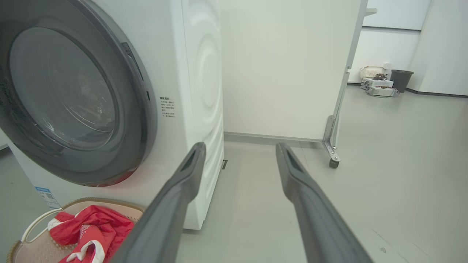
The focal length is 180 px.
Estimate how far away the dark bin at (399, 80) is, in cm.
214.0
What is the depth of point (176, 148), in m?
0.406
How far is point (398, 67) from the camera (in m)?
2.323
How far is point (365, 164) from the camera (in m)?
0.849
